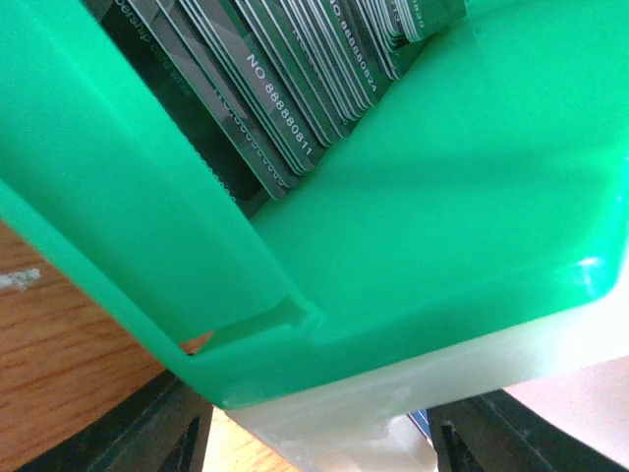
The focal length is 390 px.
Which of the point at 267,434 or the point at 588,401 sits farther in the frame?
the point at 588,401

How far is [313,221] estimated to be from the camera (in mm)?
78

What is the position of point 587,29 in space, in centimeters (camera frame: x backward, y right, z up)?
(-7.9, 5.7, 4.3)

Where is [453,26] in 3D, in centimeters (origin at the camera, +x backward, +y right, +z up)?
(-12.4, 4.6, 6.9)

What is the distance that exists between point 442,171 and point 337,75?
0.150 feet

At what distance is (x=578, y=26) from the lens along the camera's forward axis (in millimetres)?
83

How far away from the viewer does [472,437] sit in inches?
2.82

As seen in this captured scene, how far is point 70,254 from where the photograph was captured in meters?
0.05

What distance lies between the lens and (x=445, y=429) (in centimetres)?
8.4

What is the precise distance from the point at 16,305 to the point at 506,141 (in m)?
0.09

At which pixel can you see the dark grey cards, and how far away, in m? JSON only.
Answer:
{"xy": [276, 88], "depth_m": 0.089}

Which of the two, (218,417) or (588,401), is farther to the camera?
(588,401)

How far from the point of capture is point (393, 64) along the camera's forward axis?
11.0 centimetres

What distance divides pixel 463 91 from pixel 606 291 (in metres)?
0.06

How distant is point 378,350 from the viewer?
0.177 feet

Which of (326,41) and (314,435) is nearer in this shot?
(314,435)

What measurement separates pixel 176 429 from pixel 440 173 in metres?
0.07

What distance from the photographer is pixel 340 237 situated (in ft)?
0.23
